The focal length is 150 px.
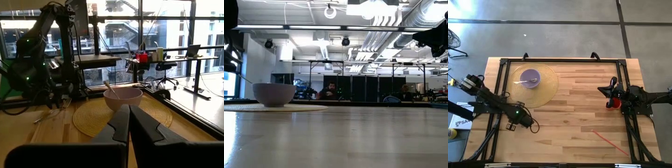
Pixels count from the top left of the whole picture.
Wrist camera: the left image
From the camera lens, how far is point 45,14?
54.8 centimetres

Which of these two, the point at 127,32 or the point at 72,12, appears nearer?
the point at 72,12

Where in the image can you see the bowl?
(122, 97)

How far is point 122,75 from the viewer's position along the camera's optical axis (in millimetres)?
3620

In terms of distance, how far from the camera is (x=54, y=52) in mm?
3284

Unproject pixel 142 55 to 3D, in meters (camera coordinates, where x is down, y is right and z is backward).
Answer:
(-0.454, 0.485, -2.396)

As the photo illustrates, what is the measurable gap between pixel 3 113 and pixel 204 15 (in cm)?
468.9

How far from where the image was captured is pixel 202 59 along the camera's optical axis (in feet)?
8.380

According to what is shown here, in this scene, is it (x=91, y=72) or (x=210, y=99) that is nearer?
(x=210, y=99)

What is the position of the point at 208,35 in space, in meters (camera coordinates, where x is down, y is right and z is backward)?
(-1.312, 2.615, -4.026)

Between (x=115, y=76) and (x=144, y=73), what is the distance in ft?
2.360

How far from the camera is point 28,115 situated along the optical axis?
0.595 meters

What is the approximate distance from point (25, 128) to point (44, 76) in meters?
0.182

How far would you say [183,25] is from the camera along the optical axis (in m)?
3.735

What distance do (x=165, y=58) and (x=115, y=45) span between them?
1302 mm

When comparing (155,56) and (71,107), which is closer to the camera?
(71,107)

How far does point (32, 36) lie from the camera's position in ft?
1.533

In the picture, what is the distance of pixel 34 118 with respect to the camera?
0.574 meters
